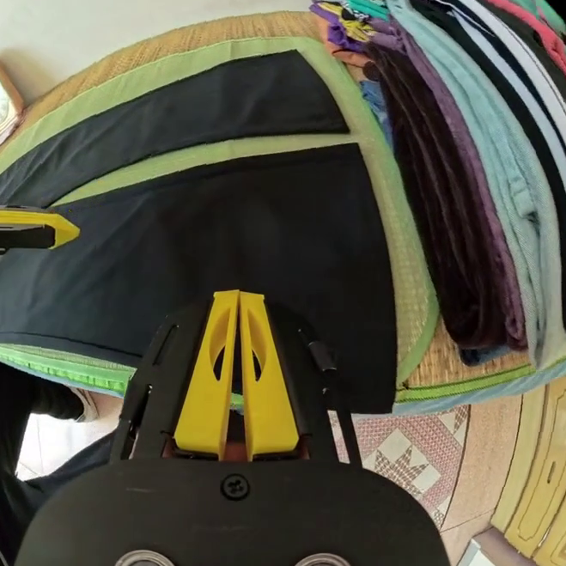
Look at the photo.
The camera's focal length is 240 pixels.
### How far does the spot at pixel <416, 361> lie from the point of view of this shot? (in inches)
8.3 inches

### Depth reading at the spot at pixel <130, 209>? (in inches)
10.3 inches

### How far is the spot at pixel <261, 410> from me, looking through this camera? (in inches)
2.6 inches

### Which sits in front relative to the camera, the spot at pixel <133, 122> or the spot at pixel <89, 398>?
the spot at pixel <133, 122>

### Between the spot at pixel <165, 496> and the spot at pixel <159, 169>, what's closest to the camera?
the spot at pixel <165, 496>

